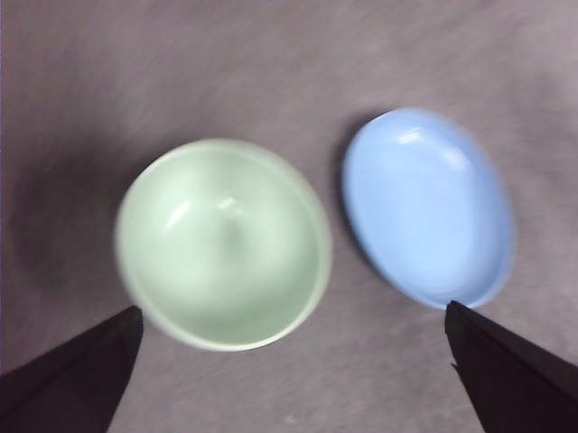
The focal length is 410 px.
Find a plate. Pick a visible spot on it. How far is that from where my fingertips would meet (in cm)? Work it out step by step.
Where the fingertips would meet: at (299, 315), depth ≈ 12.3 cm
Plate: at (429, 206), depth ≈ 41.8 cm
Ahead = object depth − fingertip depth = 41.8 − 12.3 = 29.5 cm
Right of the fingertips ≈ 13.5 cm
Down from the fingertips ≈ -4.1 cm
Distance = √(ahead² + right² + down²) = √(29.5² + 13.5² + (-4.1)²) = 32.7 cm
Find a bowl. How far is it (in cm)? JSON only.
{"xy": [224, 244], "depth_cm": 31.9}
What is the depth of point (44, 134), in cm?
28.2
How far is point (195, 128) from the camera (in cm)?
33.3
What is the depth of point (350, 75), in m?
0.431
